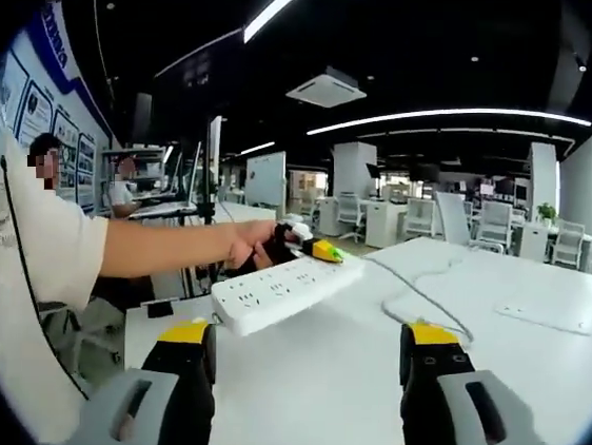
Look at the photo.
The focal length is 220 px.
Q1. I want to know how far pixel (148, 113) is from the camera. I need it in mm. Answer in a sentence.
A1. It's 1021 millimetres away.

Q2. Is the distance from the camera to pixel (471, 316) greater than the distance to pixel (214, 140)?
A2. No.

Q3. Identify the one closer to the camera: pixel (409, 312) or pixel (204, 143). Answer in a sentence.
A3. Pixel (409, 312) is in front.

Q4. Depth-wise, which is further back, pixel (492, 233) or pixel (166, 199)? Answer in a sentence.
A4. My answer is pixel (492, 233).

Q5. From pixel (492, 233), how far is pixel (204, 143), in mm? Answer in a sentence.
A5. I get 3072 millimetres.

